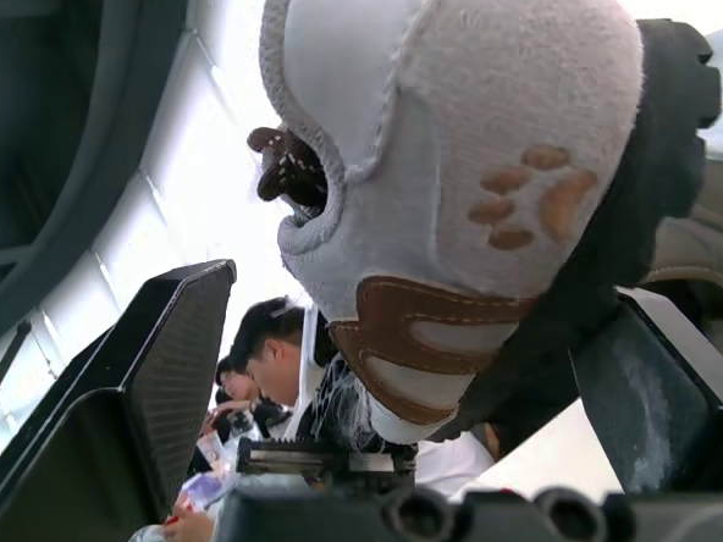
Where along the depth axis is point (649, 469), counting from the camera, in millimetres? 72 millimetres or so.
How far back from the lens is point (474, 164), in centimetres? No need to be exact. Close to 6 centimetres.
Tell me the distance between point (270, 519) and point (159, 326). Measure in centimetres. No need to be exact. That's roughly 3 centimetres.
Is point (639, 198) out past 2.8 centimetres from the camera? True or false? True.
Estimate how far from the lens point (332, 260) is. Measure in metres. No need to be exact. 0.08 metres.
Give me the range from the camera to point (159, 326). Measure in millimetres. It's 68 millimetres away.
